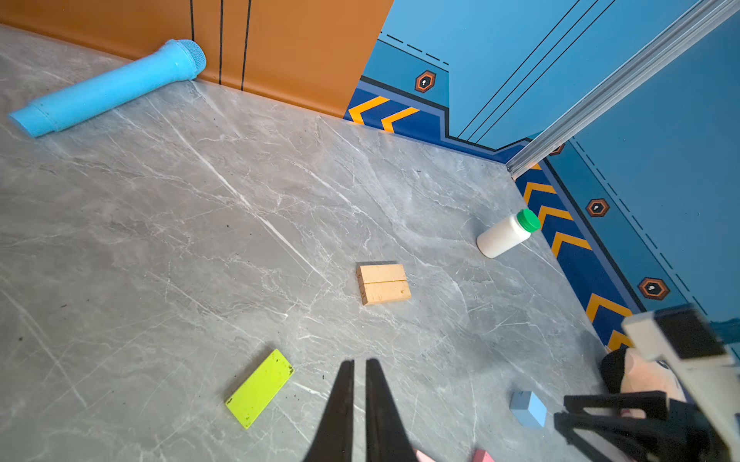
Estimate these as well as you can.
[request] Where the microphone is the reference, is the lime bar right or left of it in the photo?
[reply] right
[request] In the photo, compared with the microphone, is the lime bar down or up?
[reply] down
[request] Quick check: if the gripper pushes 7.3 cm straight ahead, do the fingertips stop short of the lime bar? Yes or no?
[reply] yes
